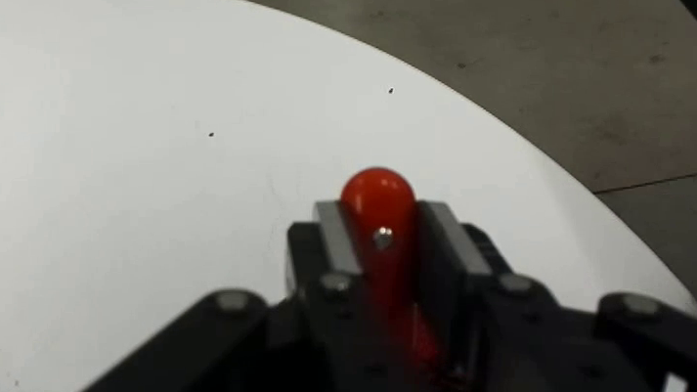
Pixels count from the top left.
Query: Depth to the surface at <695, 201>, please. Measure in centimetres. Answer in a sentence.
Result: I'd estimate 133.1 centimeters.
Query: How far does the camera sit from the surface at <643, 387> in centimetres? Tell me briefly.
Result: 10.3 centimeters from the camera.
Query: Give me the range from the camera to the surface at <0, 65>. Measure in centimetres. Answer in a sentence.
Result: It's 48.2 centimeters away.
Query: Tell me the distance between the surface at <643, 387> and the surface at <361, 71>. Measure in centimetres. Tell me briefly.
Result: Around 40.7 centimeters, point to point.
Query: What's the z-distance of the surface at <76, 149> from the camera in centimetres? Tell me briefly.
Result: Looks like 44.7 centimeters.
